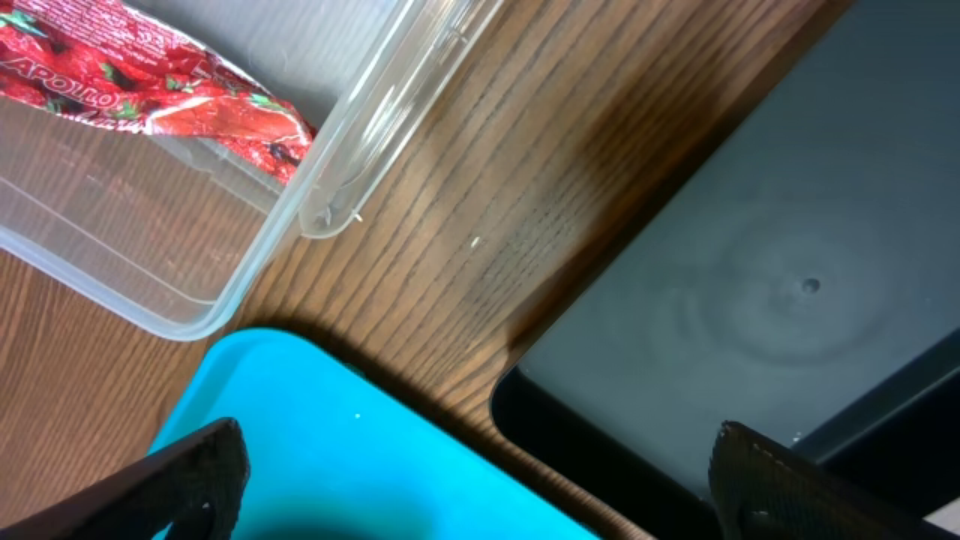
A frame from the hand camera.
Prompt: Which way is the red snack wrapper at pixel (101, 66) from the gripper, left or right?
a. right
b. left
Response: b. left

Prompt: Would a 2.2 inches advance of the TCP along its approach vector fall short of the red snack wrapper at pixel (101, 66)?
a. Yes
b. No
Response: a. Yes

